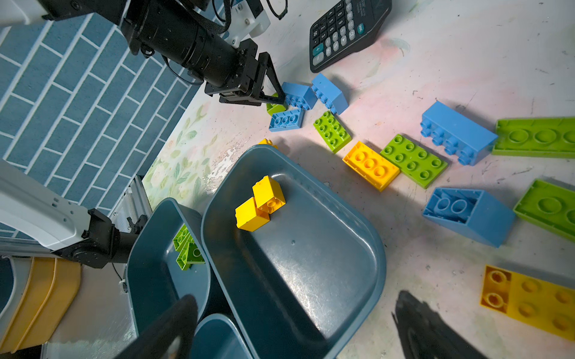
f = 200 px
<question>Seen from the camera, does reaching the light blue lego at 468,141 from its left put the hand between the yellow brick at 252,217 and the light blue lego at 468,141? Format: JSON</question>
<answer>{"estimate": "yes"}</answer>
<question>Viewed from the camera, which direction does the light blue lego at 468,141 move if it trades places with the yellow brick at 252,217: right or left? Format: JSON</question>
<answer>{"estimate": "left"}</answer>
<question>If the green brick at 420,165 were dragged vertically to the bottom of the photo, would the bottom-left quarter contain it? Format: JSON</question>
<answer>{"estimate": "no"}</answer>
<question>Would you disagree or agree that, from the camera's view, the green brick at 420,165 is not on the gripper's right? Format: JSON</question>
<answer>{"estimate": "disagree"}</answer>
